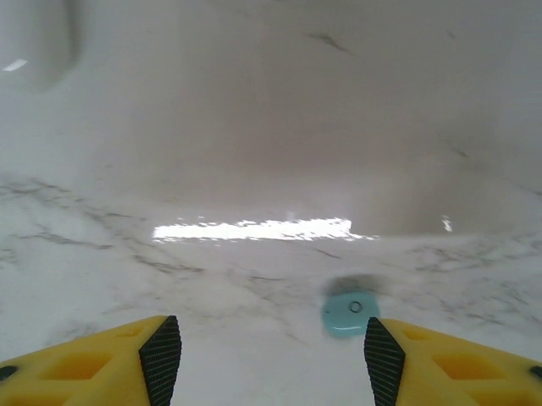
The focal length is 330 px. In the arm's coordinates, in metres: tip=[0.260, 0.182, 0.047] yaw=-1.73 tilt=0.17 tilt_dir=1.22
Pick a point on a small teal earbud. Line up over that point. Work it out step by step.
Small teal earbud: at (351, 313)
Going straight down, the gripper lands at: (290, 260)
Gap right in the image ≈ 0.023 m
Gap up in the image ≈ -0.013 m
Image right, in the arm's axes = (cos(yaw), sin(yaw)) = (cos(-1.73), sin(-1.73)) = (-0.159, -0.987)
Image up, in the arm's axes = (-sin(yaw), cos(yaw)) = (0.987, -0.159)
Move = gap right · image right + gap up · image up = 0.023 · (-0.159, -0.987) + (-0.013) · (0.987, -0.159) = (-0.016, -0.021) m
Goal = tip + move = (0.260, 0.182) + (-0.016, -0.021) = (0.244, 0.161) m
Distance to move = √((-0.016)² + (-0.021)²) = 0.026 m
Lined up already (within 0.02 m)? 0.026 ≥ 0.02, so no
